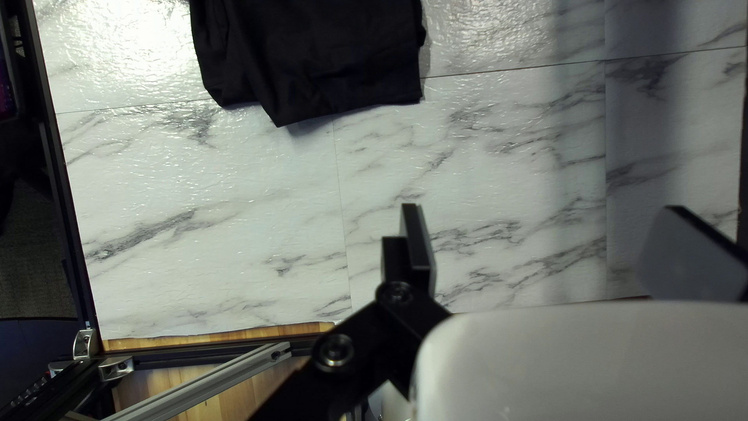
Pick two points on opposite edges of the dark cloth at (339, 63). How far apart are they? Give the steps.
Real size ≈ 23.7 cm
Edge pixels: (199, 63), (417, 63)
Size in pixels = 417 - 199 = 218 px
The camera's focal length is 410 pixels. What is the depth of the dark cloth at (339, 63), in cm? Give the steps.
Distance from the camera = focal length · real size / size in pixels = 410 · 23.7 / 218 = 44.6 cm
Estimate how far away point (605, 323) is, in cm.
7.6
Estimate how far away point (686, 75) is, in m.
0.46
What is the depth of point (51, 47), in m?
0.45
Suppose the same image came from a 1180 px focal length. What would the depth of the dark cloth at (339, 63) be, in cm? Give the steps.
Distance from the camera = focal length · real size / size in pixels = 1180 · 23.7 / 218 = 128.3 cm
